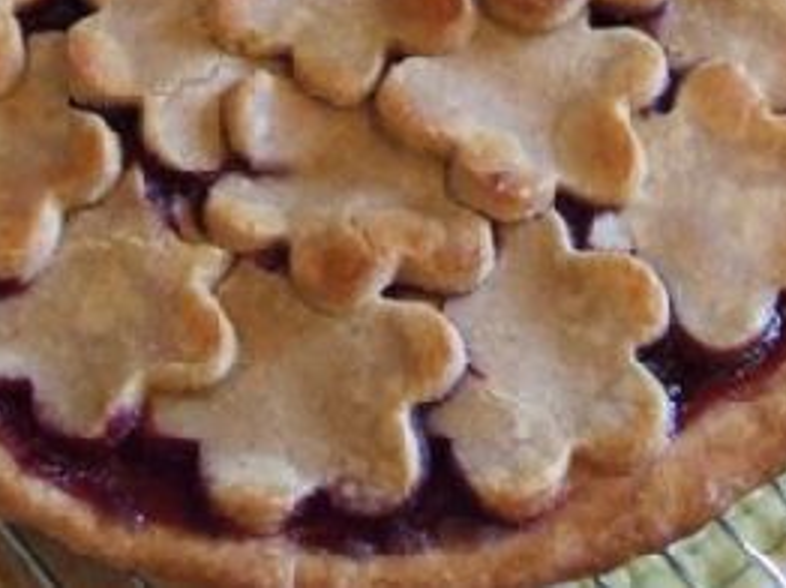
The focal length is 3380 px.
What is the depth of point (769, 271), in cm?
71.2
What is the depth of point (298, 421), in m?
0.688
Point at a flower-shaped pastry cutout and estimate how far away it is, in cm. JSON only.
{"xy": [313, 403], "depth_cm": 68.9}
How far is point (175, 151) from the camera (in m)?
0.720
